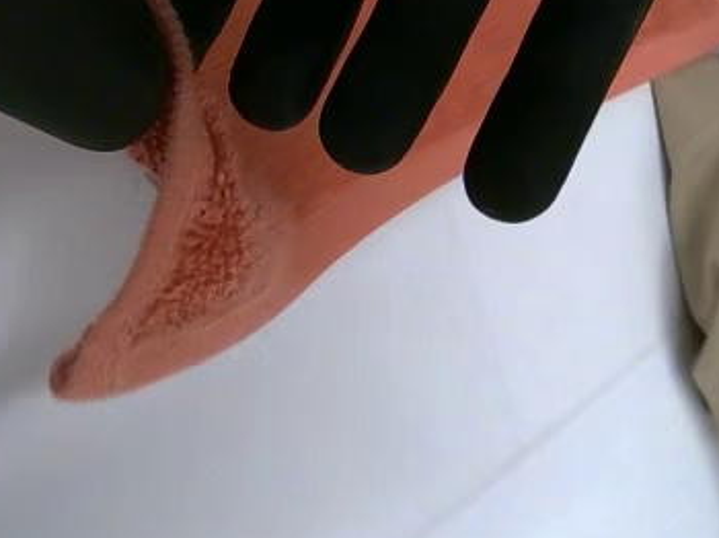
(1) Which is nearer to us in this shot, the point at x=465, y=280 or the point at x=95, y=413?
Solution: Between the point at x=465, y=280 and the point at x=95, y=413, the one that comes first in depth is the point at x=95, y=413.
